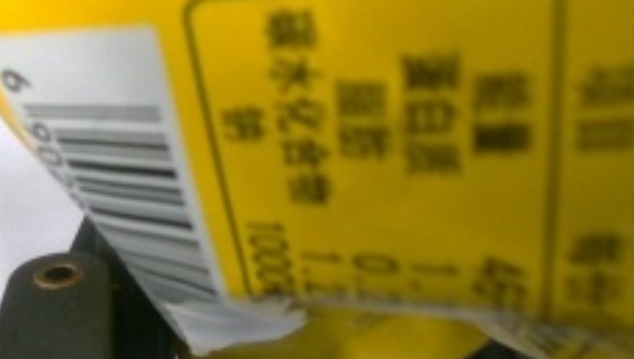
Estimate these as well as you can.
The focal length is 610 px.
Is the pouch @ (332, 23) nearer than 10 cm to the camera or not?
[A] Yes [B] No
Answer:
A
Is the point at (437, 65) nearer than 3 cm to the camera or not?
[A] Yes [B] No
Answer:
B
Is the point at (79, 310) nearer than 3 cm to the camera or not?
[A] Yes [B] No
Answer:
B
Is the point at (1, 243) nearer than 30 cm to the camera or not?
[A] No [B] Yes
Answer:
B
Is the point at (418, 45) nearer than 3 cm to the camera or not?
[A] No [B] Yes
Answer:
A
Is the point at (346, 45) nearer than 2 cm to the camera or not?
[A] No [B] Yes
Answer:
A
